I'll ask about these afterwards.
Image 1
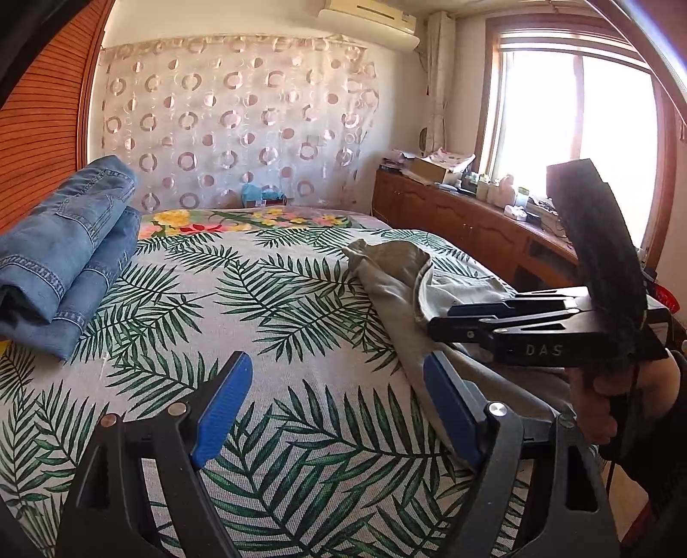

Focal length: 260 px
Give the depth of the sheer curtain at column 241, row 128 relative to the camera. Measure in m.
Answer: 1.55 metres or so.
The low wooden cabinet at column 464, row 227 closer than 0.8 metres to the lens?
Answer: Nope.
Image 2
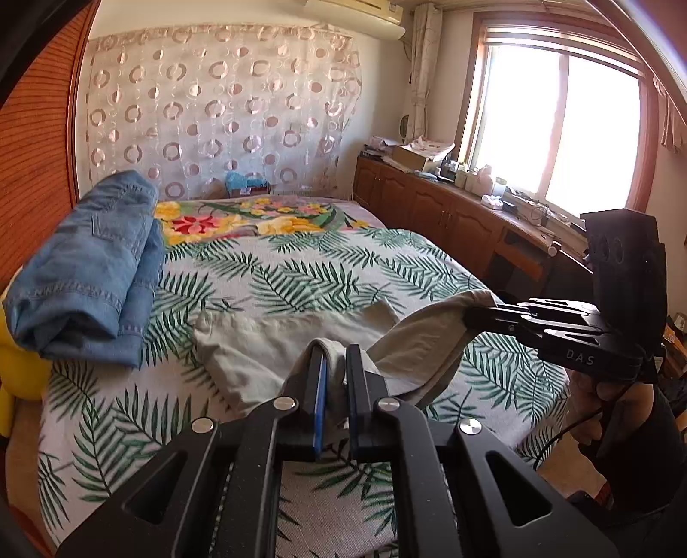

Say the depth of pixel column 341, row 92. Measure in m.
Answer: I'd estimate 1.68 metres.
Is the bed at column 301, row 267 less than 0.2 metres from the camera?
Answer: Nope.
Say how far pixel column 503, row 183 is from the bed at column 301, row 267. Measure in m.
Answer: Around 1.62 metres, point to point.
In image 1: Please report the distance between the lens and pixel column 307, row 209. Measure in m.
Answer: Around 1.37 metres.
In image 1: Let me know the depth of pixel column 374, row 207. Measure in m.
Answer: That's 2.17 metres.
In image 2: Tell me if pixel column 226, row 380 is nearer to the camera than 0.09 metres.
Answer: Nope.
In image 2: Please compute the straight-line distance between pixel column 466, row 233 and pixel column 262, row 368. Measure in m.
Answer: 1.47 metres
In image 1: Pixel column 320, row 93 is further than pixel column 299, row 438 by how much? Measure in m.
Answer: Roughly 1.45 metres farther from the camera.
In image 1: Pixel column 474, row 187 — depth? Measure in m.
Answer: Somewhere near 1.57 metres.
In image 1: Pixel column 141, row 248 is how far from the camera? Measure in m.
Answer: Close to 0.30 metres.
